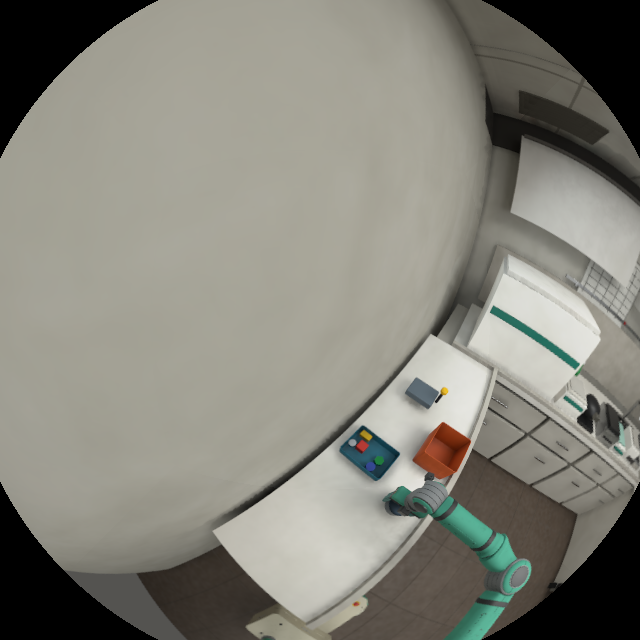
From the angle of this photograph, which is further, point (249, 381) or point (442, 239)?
point (442, 239)

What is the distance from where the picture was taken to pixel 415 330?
3.364ft

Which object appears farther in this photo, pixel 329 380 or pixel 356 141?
pixel 329 380

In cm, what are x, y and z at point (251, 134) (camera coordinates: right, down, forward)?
(-6.4, -17.2, 14.1)

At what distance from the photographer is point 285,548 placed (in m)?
0.427

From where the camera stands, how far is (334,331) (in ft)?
1.380

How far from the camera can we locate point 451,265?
106.6 centimetres

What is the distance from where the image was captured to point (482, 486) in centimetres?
108.4

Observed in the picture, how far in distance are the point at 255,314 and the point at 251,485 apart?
0.629 metres

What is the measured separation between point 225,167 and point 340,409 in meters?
0.757

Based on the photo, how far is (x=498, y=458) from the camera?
44.87 inches

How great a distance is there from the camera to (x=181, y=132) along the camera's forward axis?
0.328 ft

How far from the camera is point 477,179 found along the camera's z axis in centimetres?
85.6

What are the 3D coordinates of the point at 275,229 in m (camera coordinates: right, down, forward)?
(-0.049, -0.100, 0.220)

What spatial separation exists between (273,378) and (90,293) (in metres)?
0.294

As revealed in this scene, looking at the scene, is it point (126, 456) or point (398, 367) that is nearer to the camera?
point (126, 456)

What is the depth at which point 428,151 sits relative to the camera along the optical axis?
14.04 inches

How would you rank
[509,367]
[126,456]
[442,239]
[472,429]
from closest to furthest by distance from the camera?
[126,456] → [442,239] → [472,429] → [509,367]

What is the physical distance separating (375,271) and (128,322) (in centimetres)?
41.8

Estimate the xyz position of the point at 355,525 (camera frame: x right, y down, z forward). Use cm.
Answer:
(12.3, 71.4, 50.2)

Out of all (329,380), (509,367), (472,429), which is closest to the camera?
(329,380)

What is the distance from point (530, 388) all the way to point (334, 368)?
1354mm

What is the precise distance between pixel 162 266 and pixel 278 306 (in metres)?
0.158
